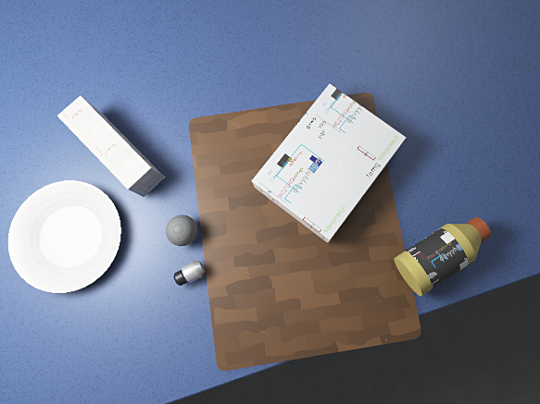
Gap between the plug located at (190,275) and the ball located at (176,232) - 2.1 centimetres
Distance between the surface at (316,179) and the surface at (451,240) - 17.8 centimetres
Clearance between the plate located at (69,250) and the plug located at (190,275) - 7.8 centimetres
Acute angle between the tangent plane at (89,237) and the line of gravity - 90 deg
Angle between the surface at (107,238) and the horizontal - 29 deg
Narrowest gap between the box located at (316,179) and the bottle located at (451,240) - 7.7 centimetres
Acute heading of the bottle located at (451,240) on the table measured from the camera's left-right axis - 32 deg
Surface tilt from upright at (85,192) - 62 deg
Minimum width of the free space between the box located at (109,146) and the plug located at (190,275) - 10.9 centimetres
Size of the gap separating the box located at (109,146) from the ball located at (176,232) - 5.4 centimetres
